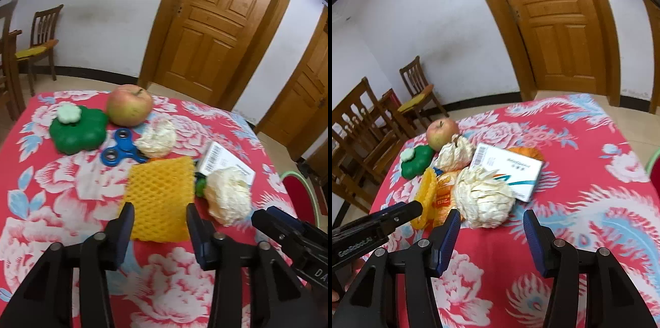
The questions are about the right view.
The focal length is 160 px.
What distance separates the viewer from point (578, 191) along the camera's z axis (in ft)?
0.55

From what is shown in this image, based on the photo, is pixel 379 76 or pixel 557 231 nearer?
pixel 557 231

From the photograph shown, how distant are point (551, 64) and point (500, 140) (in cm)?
149.5

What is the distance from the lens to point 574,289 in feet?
0.14

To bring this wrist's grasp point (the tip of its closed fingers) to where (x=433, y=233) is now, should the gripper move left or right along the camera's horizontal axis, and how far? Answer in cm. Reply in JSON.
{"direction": "left", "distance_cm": 3.7}

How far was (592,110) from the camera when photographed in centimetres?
26.0

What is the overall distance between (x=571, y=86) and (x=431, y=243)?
5.675ft

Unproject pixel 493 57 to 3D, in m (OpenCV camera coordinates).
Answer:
(-0.022, -1.010, 1.218)

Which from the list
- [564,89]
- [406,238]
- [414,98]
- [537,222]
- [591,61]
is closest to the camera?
[537,222]

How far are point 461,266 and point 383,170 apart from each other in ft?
3.62

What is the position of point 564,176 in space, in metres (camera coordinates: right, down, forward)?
(0.089, 0.016, 0.190)

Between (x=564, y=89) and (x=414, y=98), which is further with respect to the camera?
(x=414, y=98)

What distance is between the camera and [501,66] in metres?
1.28

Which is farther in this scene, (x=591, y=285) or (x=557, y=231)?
(x=557, y=231)

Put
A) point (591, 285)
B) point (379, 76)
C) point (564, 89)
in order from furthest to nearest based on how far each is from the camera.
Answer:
point (379, 76) → point (564, 89) → point (591, 285)

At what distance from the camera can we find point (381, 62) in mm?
1535

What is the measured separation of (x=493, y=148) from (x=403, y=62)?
2.24m

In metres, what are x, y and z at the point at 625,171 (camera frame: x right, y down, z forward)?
(0.174, 0.008, 0.157)

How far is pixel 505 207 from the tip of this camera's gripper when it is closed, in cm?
2.6

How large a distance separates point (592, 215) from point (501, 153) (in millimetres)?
131

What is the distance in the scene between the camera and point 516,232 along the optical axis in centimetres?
16.3

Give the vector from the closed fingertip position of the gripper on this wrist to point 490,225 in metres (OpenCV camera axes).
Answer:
(-0.004, 0.020, 0.028)

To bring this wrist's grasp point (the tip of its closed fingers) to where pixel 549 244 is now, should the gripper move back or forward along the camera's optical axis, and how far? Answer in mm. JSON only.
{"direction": "back", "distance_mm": 51}

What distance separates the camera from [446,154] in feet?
0.78

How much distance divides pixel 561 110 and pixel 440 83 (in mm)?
1827

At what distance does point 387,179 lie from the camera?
1.166 feet

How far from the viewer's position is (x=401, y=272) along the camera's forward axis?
0.187ft
